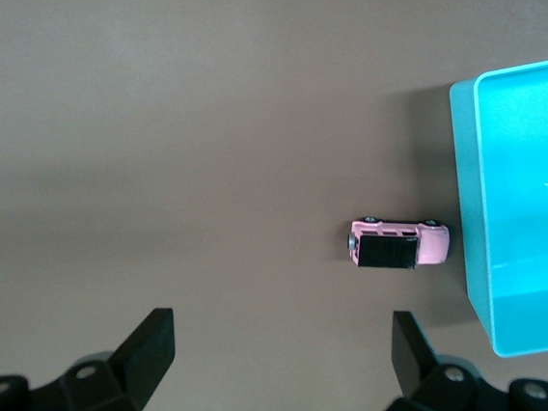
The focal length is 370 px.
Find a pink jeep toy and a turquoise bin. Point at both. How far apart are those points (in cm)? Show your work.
Pink jeep toy: at (378, 243), depth ~ 45.2 cm
Turquoise bin: at (534, 126), depth ~ 46.0 cm
Gap in the image plane ~ 24.3 cm
Depth gap = 46.0 - 45.2 = 0.8 cm
Straight-line distance = sqrt(gap in the image plane**2 + depth gap**2) = sqrt(24.3**2 + 0.8**2) = 24.3 cm
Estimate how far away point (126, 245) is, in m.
0.509
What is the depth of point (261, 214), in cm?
49.5
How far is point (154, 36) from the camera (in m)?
0.442
